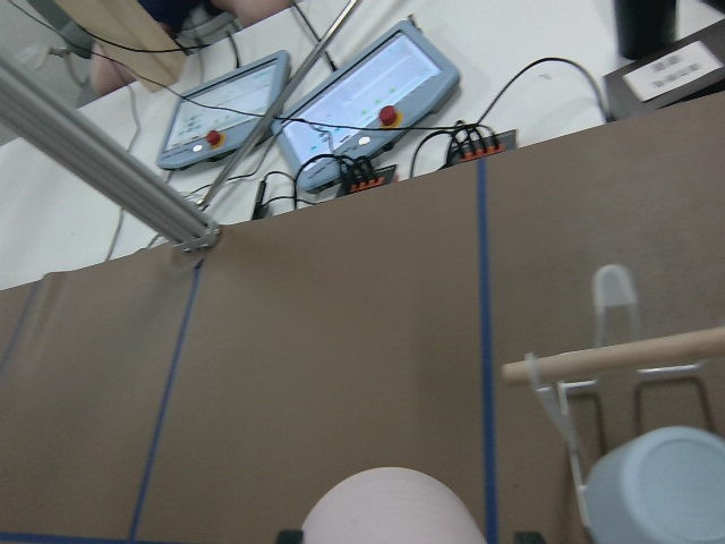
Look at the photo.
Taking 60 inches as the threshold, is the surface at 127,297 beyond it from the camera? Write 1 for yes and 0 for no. 0
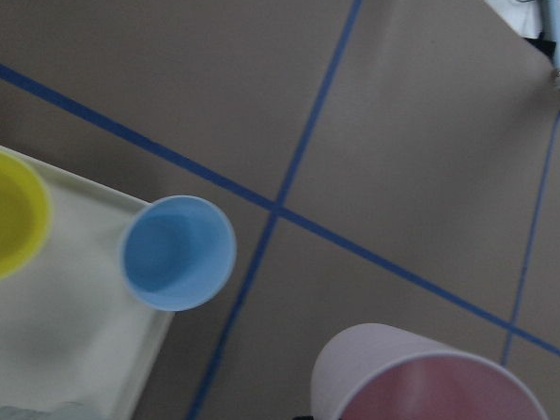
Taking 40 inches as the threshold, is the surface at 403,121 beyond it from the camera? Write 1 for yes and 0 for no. 0
